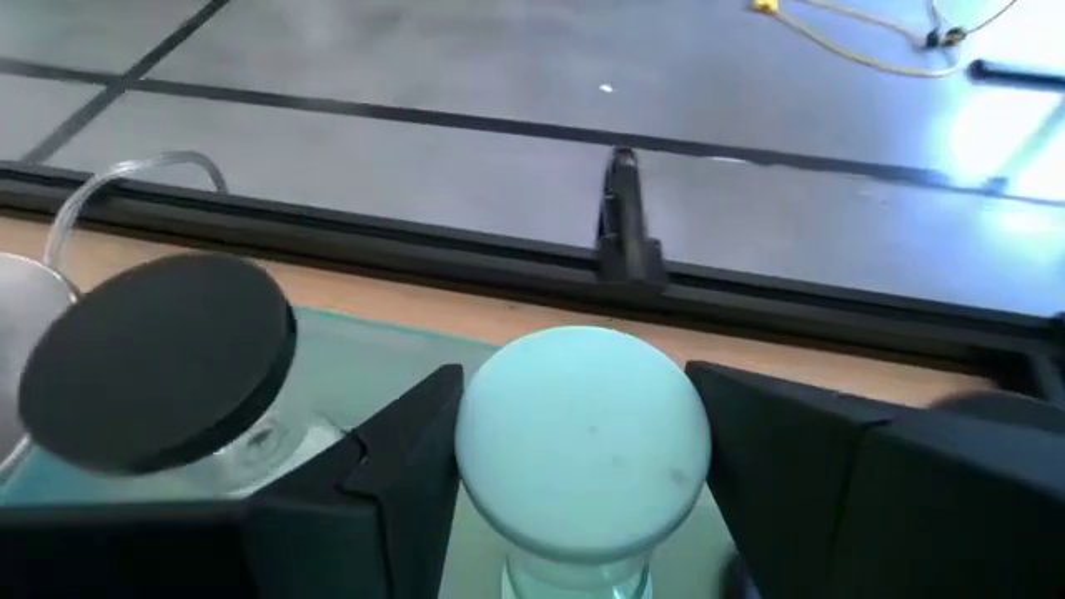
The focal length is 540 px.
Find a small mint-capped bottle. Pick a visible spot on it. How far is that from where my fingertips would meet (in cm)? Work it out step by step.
Where the fingertips would meet: at (582, 389), depth ≈ 10.9 cm
Small mint-capped bottle: at (579, 436), depth ≈ 9.2 cm
Forward = object depth − fingertip depth = 9.2 − 10.9 = -1.7 cm
Right of the fingertips ≈ -0.2 cm
Down from the fingertips ≈ 0.5 cm
Distance = √(forward² + right² + down²) = √((-1.7)² + (-0.2)² + 0.5²) = 1.8 cm
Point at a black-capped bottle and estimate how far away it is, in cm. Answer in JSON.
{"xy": [158, 360], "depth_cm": 9.9}
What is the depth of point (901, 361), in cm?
21.3
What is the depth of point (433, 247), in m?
0.230
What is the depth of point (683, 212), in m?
1.505
